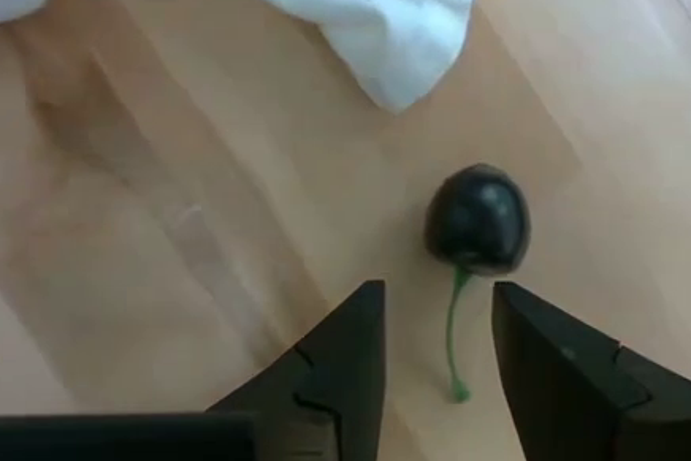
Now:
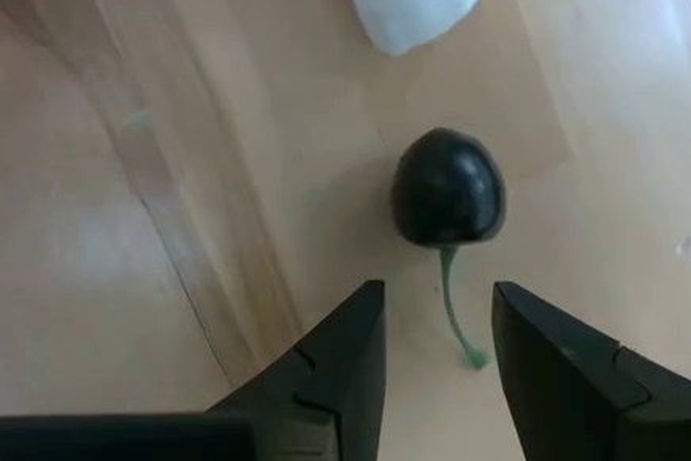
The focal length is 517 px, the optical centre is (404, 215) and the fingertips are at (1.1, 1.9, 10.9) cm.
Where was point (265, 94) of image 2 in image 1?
[293, 171]
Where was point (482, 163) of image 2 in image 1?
[506, 191]
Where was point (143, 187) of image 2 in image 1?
[203, 274]
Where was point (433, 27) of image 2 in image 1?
[426, 81]
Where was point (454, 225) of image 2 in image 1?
[477, 249]
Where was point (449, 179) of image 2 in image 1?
[472, 212]
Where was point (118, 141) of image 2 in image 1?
[175, 238]
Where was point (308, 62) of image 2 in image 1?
[325, 135]
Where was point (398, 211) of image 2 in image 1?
[430, 241]
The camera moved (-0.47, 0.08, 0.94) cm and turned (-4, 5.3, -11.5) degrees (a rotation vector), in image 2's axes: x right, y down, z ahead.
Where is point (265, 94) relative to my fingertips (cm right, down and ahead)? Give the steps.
In image 1: (293, 171)
Lens distortion: small
Corrected for the turn = (293, 171) rotated by (4, -5.3, 11.5) degrees = (256, 106)
Parallax in y = 106 - 94 = 12 px
Pixels from centre = 106 - 215 = -109 px
Depth = (focal length · move down - pixels from centre · move ahead) / parallax = (517 · 0.08 - (-109) · 0.94) / 12 = (41.36 - (-102.46)) / 12 = 143.82 / 12 = 12.0 cm
Right of the camera = (x - centre x) · depth / focal length = (265 - 404) · 12.0 / 517 = -3.2 cm
Down from the camera = (y - centre y) · depth / focal length = (94 - 215) · 12.0 / 517 = -2.8 cm
Offset = (right, down, depth) - fingertips = (-3.2, -2.8, 12.0) - (1.1, 1.9, 10.9) = (-4.3, -4.7, 1.1) cm
Is that point where the fingertips would close? no
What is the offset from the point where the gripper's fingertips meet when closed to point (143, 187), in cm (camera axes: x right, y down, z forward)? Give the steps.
In image 1: (203, 274)
Lens distortion: small
Corrected for the turn = (203, 274) rotated by (4, -5.3, 11.5) degrees = (142, 192)
Parallax in y = 192 - 187 = 5 px, too small to triangulate
Depth by eye ≈ 10.6 cm
Right of the camera = (x - centre x) · depth / focal length = (143 - 404) · 10.6 / 517 = -5.4 cm
Down from the camera = (y - centre y) · depth / focal length = (187 - 215) · 10.6 / 517 = -0.6 cm
Offset = (right, down, depth) - fingertips = (-5.4, -0.6, 10.6) - (1.1, 1.9, 10.9) = (-6.5, -2.5, -0.3) cm
Is that point where the fingertips would close? no
